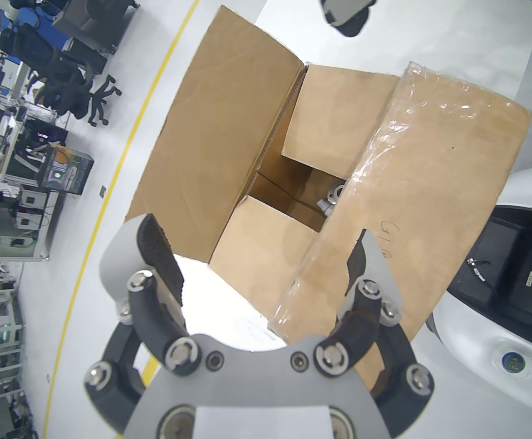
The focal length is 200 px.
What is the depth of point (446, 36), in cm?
30.7
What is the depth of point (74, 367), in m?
1.981
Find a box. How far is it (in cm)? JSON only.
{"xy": [250, 113], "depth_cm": 25.5}
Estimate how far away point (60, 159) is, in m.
2.118
